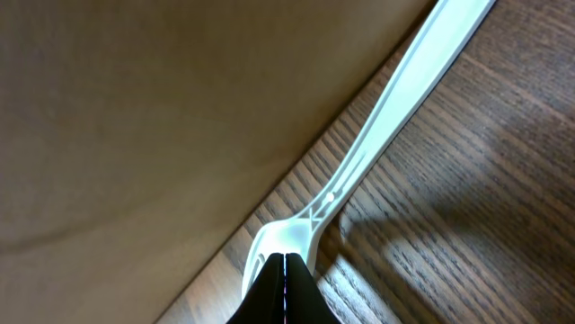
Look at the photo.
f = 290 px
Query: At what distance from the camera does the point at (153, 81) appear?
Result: Approximately 6 centimeters.
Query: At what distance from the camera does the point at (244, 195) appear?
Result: Approximately 12 centimeters.
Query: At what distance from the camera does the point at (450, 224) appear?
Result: Approximately 9 centimeters.
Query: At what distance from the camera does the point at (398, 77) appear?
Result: Approximately 10 centimeters.
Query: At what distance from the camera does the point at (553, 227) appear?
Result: Approximately 7 centimeters.
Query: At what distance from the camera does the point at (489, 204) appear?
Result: Approximately 8 centimeters.
